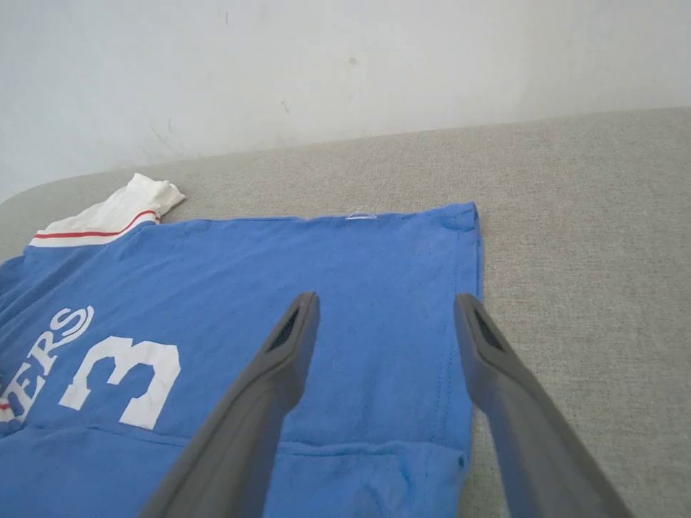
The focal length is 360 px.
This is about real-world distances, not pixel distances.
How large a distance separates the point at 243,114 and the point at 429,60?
1.031 ft

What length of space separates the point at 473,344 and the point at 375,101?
1.678 feet

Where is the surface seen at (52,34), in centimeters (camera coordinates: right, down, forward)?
(-45.4, -34.9, 57.7)

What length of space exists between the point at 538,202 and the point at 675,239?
0.294ft

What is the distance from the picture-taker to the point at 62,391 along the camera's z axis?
0.26 meters

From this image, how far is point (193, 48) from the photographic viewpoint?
1.775 ft

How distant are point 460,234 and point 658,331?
127mm

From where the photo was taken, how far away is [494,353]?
81mm

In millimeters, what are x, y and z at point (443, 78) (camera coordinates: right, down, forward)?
(135, -249, 474)

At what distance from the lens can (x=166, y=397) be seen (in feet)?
0.75

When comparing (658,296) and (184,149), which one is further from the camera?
(184,149)

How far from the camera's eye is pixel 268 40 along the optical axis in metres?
0.50

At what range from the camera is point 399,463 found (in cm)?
15.1

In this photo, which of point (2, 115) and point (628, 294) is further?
point (2, 115)

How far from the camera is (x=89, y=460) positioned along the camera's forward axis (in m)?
0.21

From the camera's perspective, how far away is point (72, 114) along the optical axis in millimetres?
699

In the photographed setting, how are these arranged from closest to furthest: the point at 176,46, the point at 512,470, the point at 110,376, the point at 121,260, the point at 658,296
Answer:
the point at 512,470 < the point at 658,296 < the point at 110,376 < the point at 121,260 < the point at 176,46

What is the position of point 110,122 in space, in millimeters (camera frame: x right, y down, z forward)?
(-430, -251, 693)

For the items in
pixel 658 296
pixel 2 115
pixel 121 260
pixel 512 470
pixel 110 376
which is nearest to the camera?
pixel 512 470

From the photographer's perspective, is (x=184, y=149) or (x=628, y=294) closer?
(x=628, y=294)

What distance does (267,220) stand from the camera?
323 mm

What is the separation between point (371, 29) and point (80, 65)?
491 millimetres

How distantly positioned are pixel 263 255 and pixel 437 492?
0.678 feet
